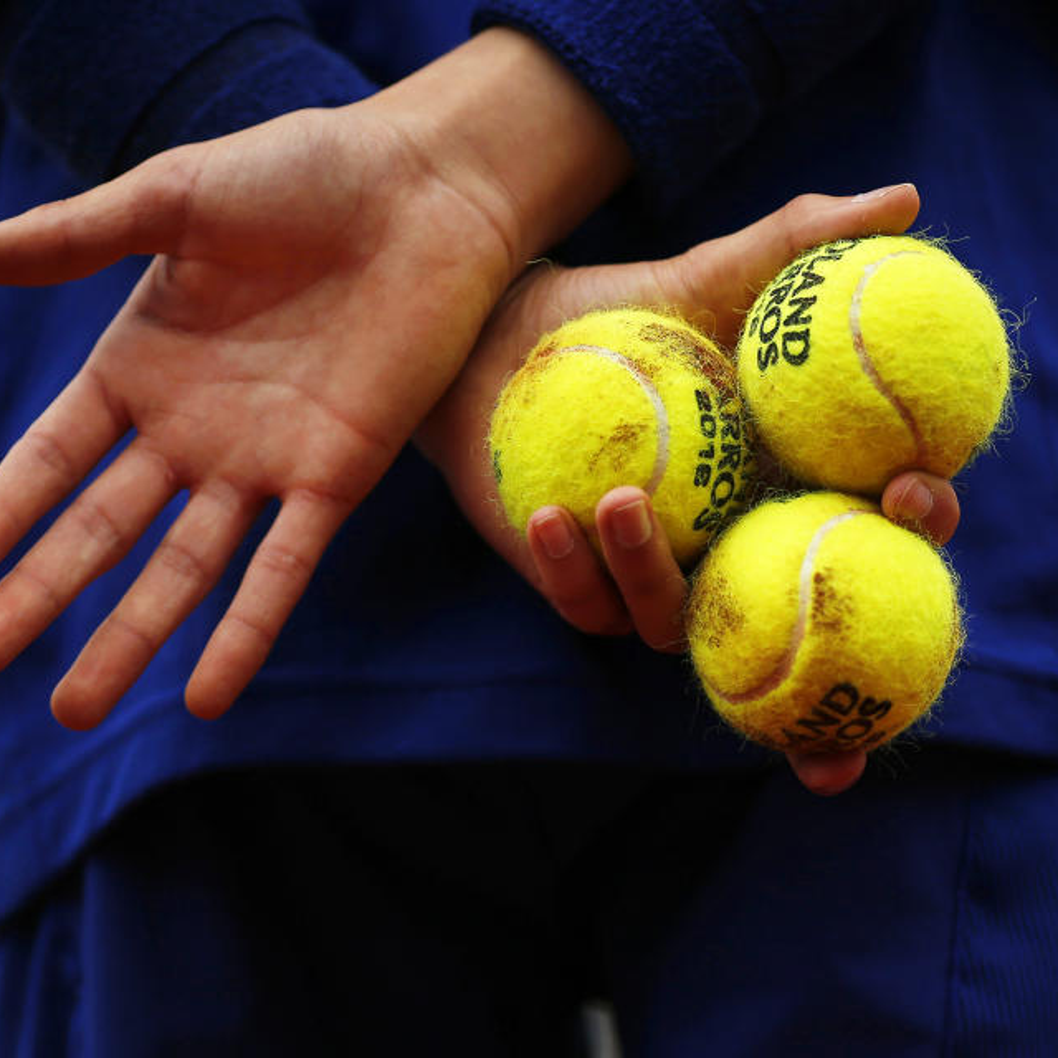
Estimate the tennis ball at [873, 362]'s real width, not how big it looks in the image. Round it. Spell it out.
seven centimetres
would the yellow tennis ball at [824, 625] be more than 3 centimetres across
yes
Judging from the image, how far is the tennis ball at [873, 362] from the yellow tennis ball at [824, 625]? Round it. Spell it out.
seven centimetres
